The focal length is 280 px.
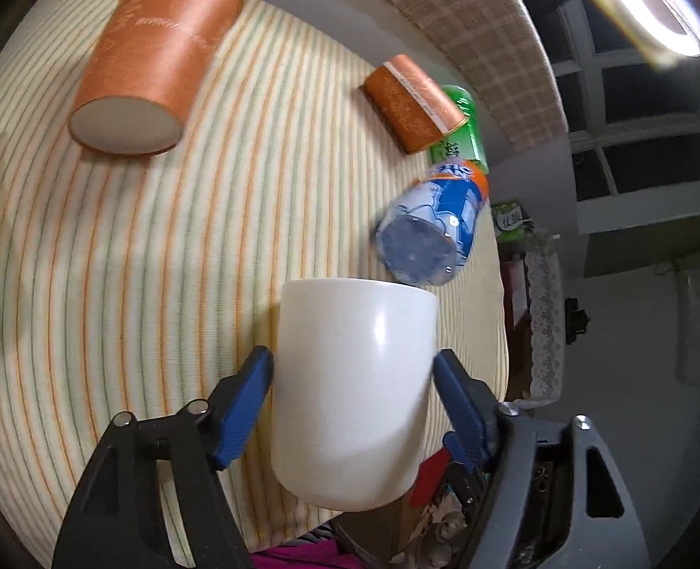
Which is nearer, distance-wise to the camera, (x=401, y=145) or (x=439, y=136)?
(x=439, y=136)

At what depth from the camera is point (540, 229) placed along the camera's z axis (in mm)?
895

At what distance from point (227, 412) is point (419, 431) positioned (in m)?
0.07

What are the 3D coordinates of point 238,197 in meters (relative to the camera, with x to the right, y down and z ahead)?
(-0.057, -0.044, 0.130)

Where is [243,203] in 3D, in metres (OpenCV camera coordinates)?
(-0.055, -0.042, 0.132)

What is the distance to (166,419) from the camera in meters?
0.07

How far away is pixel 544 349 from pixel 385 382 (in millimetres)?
1161

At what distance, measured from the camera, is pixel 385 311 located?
9.4 centimetres

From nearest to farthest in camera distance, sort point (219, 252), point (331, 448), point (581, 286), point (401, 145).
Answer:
point (331, 448)
point (219, 252)
point (401, 145)
point (581, 286)

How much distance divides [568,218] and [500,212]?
353 mm

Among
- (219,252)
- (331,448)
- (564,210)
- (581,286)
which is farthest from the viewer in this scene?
(581,286)

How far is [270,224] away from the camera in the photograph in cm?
14.2

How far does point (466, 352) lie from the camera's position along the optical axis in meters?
0.30

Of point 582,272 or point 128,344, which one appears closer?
point 128,344

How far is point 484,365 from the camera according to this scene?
34.1cm

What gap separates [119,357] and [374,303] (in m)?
0.11

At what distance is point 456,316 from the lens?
11.22 inches

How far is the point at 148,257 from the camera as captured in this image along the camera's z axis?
0.10m

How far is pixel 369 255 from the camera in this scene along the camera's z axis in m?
0.20

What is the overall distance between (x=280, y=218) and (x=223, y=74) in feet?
0.34

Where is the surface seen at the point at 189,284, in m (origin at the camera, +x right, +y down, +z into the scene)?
(-0.071, 0.000, 0.110)

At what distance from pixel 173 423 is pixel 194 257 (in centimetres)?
7.5

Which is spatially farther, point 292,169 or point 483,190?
point 483,190
